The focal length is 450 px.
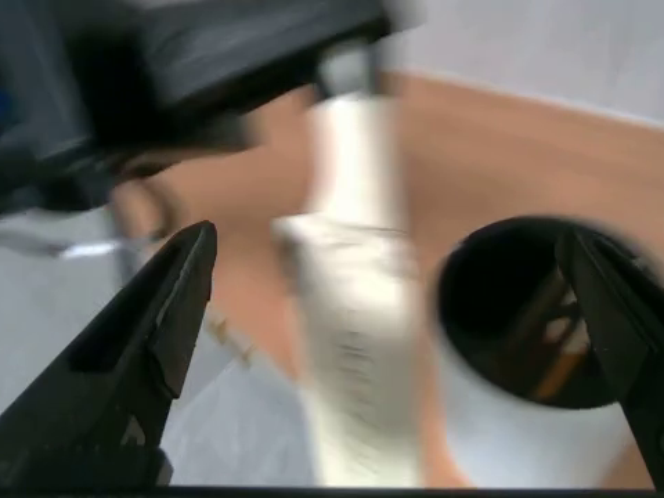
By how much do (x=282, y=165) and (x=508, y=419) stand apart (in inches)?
24.89

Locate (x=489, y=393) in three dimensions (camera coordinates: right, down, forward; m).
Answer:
(0.084, 0.077, 0.235)

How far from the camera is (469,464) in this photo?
345 mm

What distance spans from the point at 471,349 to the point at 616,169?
489 millimetres

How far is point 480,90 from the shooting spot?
31.97 inches

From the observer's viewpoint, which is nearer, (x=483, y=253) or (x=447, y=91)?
(x=483, y=253)

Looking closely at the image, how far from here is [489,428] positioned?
26.4 cm

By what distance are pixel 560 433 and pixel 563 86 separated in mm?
647

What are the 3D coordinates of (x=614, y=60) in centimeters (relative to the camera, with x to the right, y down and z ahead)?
(41.1, -27.5, 62.5)

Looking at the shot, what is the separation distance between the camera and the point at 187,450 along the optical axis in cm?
139.1

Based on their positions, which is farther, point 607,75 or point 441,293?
point 607,75

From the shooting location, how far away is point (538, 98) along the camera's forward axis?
75.3 cm

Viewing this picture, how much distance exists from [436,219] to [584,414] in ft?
1.351

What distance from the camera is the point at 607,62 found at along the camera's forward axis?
0.634 metres

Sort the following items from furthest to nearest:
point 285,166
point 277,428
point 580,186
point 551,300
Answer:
point 277,428 → point 285,166 → point 580,186 → point 551,300

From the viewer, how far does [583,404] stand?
0.719 feet

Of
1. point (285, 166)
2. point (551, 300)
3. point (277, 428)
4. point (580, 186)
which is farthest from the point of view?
point (277, 428)

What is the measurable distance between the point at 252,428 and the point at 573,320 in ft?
4.184

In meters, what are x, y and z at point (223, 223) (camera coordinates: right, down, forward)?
(-0.171, -0.041, 0.718)

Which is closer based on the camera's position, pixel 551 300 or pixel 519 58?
pixel 551 300

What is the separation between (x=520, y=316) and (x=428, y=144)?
1.705 ft

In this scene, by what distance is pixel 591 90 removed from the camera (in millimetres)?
679

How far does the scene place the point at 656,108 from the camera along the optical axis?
629mm
